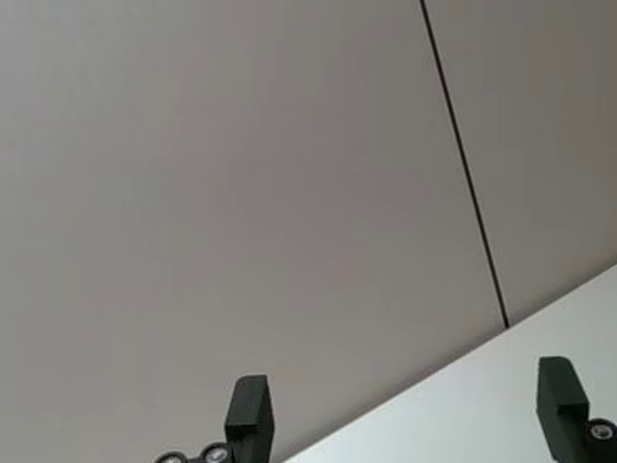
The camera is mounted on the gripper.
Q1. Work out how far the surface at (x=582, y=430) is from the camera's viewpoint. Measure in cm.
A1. 15.1 cm

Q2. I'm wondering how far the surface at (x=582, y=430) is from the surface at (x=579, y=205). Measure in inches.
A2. 19.5 in

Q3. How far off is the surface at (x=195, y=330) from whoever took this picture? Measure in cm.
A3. 49.5 cm

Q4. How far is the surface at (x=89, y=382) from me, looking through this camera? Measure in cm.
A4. 47.6 cm

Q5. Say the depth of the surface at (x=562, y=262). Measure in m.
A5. 0.610 m

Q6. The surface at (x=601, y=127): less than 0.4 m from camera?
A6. nope

